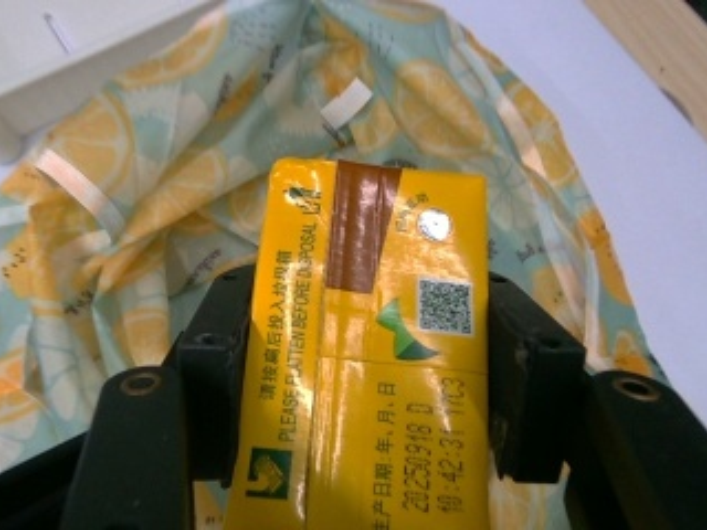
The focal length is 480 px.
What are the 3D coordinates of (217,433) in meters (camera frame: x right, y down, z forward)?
(-0.021, 0.026, 0.072)

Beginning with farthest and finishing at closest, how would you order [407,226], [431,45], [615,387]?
[431,45]
[407,226]
[615,387]

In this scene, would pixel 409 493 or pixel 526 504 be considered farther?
pixel 526 504

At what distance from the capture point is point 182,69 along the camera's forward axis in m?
0.16

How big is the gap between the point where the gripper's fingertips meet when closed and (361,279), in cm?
2.7

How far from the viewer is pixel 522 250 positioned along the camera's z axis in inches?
8.39

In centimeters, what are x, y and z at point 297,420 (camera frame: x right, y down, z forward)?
(-0.9, 2.5, 7.7)

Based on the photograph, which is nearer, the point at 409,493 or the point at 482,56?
the point at 409,493

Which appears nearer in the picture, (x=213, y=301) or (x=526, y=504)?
(x=213, y=301)

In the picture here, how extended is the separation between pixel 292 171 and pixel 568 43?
264 millimetres

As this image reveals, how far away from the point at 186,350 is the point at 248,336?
0.048 feet

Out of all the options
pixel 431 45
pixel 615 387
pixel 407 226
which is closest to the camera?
pixel 615 387

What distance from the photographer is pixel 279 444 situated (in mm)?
76

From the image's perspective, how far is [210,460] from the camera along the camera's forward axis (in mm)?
73

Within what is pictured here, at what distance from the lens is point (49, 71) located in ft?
0.61

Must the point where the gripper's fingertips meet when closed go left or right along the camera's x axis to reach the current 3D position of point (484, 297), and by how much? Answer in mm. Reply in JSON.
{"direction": "right", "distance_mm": 25}

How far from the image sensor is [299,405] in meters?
0.08

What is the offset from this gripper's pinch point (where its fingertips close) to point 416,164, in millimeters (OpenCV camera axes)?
(28, -50, 100)

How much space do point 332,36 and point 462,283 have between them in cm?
14.8

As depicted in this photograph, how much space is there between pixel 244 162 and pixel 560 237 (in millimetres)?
138

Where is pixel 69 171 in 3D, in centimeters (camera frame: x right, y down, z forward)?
(-9.0, -3.0, 14.4)

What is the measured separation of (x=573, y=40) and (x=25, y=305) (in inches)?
12.60

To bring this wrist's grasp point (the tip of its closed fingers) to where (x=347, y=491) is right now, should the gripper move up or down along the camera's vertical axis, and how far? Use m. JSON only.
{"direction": "down", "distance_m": 0.028}

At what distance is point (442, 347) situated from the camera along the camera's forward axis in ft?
0.27

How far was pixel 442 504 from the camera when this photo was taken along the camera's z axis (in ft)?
0.25

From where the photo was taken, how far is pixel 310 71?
20.4 cm
